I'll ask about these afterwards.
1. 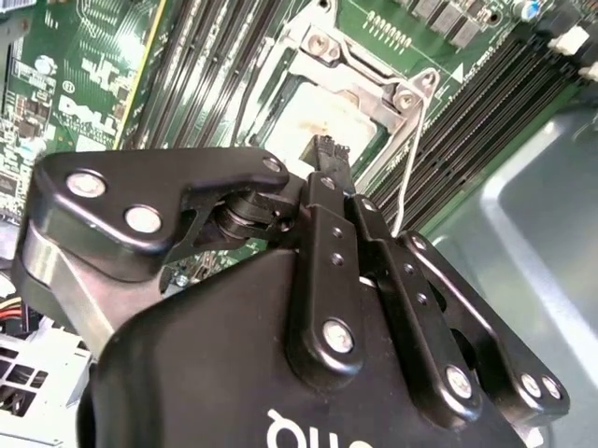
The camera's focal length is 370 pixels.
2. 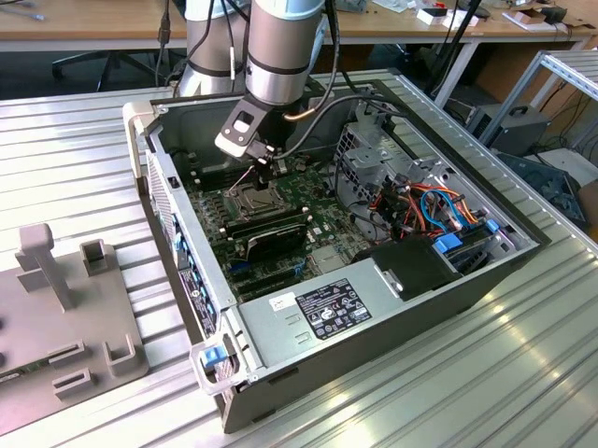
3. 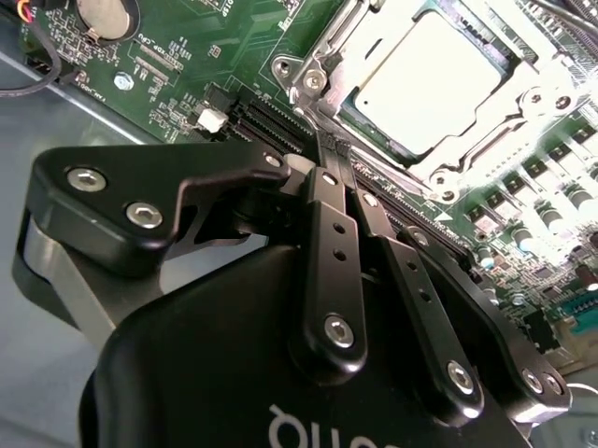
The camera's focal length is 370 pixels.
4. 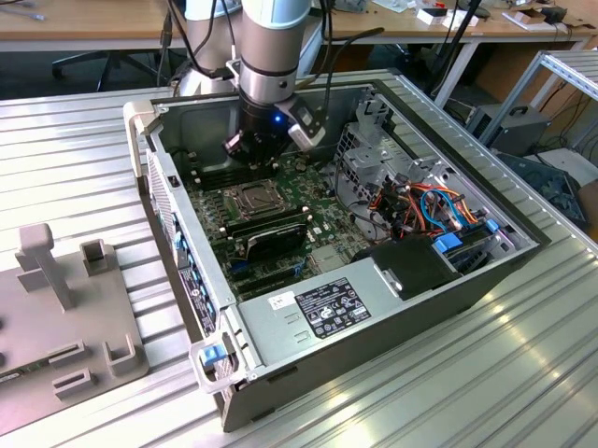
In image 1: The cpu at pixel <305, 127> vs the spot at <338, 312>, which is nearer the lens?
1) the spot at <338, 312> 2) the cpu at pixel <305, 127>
1)
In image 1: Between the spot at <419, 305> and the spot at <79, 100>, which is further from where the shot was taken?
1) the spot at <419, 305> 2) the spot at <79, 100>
2)
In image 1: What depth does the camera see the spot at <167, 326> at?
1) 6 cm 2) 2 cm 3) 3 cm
1)
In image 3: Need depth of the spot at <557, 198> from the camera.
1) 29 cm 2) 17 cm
2)
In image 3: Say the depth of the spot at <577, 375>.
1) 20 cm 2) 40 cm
1)
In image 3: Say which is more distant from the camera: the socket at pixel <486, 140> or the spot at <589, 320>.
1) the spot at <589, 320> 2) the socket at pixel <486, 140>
1)
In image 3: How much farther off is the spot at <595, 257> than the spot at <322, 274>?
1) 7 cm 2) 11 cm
2)
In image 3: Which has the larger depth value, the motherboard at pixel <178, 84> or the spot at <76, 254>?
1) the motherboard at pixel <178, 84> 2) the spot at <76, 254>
1)
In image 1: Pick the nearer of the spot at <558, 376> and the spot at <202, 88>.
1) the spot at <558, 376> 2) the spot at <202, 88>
1)
